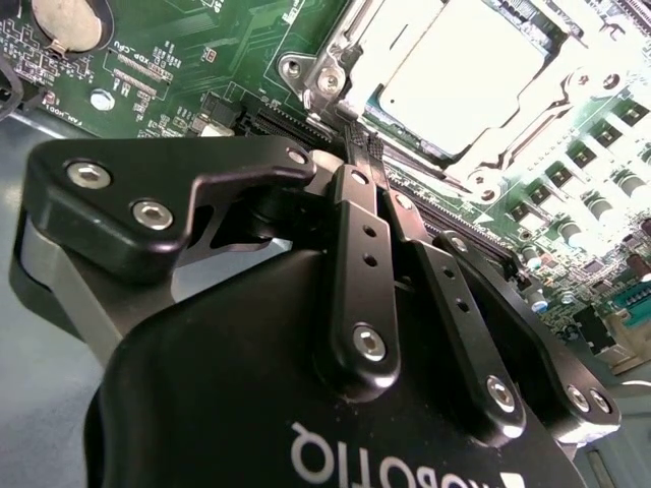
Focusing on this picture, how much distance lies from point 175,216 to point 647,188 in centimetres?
17.4

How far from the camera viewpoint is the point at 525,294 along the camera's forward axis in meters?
0.205

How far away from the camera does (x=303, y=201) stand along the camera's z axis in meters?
0.117

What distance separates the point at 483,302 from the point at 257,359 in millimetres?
75

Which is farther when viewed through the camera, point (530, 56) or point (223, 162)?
point (530, 56)

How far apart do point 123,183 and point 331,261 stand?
0.149 ft

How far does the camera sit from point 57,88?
0.467 ft

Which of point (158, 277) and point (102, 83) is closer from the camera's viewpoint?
point (158, 277)

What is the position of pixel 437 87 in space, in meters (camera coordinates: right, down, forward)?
(0.038, -0.051, 0.132)

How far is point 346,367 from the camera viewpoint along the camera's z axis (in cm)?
6.6

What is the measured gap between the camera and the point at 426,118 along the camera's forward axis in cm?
13.9

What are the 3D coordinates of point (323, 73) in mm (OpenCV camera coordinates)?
(0, -55, 132)

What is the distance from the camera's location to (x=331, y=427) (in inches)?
2.48

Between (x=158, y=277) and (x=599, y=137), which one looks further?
(x=599, y=137)

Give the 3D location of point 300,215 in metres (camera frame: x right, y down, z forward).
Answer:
(-0.007, -0.008, 0.119)

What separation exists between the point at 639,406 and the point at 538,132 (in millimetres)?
132

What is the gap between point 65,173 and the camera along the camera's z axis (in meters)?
0.072

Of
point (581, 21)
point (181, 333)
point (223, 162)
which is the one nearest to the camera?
point (181, 333)

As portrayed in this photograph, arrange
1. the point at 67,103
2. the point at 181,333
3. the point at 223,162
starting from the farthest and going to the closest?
the point at 67,103 > the point at 223,162 > the point at 181,333

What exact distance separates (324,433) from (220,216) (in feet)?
0.211

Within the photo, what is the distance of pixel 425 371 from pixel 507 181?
0.363 ft

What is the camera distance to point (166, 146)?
3.64 inches

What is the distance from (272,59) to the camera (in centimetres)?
13.5
